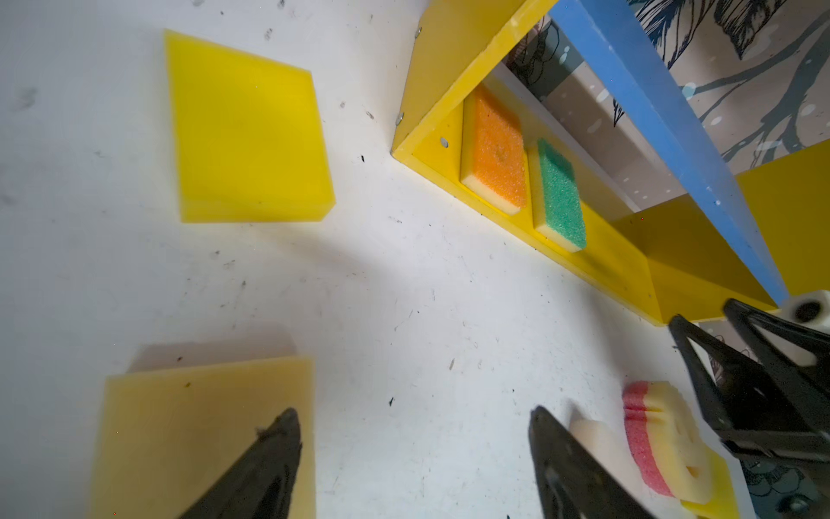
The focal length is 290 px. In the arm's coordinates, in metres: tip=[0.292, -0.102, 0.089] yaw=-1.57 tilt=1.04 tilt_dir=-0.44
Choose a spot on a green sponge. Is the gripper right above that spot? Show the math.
Green sponge: at (557, 209)
Going straight down, the gripper lands at: (322, 413)
Error right in the picture ≈ 0.229 m
Error up in the picture ≈ 0.181 m
Picture right, in the arm's axes = (cos(yaw), sin(yaw)) = (cos(-1.57), sin(-1.57)) = (0.001, -1.000)
Picture up, in the arm's axes = (-sin(yaw), cos(yaw)) = (1.000, 0.001)
Move = error right * picture right + error up * picture up = 0.229 * (0.001, -1.000) + 0.181 * (1.000, 0.001) = (0.181, -0.229) m
New position = tip + move = (0.292, -0.102) + (0.181, -0.229) = (0.473, -0.331) m
Length of the move = sqrt(0.181^2 + (-0.229)^2) = 0.292 m
Lined up (within 0.02 m)? 0.292 >= 0.02, so no
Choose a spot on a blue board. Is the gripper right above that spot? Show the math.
Blue board: at (601, 26)
Going straight down, the gripper lands at: (322, 413)
Error right in the picture ≈ 0.074 m
Error up in the picture ≈ 0.173 m
Picture right, in the arm's axes = (cos(yaw), sin(yaw)) = (cos(-1.57), sin(-1.57)) = (0.001, -1.000)
Picture up, in the arm's axes = (-sin(yaw), cos(yaw)) = (1.000, 0.001)
Move = error right * picture right + error up * picture up = 0.074 * (0.001, -1.000) + 0.173 * (1.000, 0.001) = (0.173, -0.074) m
New position = tip + move = (0.292, -0.102) + (0.173, -0.074) = (0.465, -0.176) m
Length of the move = sqrt(0.173^2 + (-0.074)^2) = 0.188 m
Lined up (within 0.02 m)? 0.188 >= 0.02, so no
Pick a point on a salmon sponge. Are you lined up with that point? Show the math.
Salmon sponge: at (491, 139)
Going straight down, the gripper lands at: (322, 413)
Error right in the picture ≈ 0.121 m
Error up in the picture ≈ 0.213 m
Picture right, in the arm's axes = (cos(yaw), sin(yaw)) = (cos(-1.57), sin(-1.57)) = (0.001, -1.000)
Picture up, in the arm's axes = (-sin(yaw), cos(yaw)) = (1.000, 0.001)
Move = error right * picture right + error up * picture up = 0.121 * (0.001, -1.000) + 0.213 * (1.000, 0.001) = (0.213, -0.121) m
New position = tip + move = (0.292, -0.102) + (0.213, -0.121) = (0.505, -0.223) m
Length of the move = sqrt(0.213^2 + (-0.121)^2) = 0.245 m
Lined up (within 0.02 m)? 0.245 >= 0.02, so no
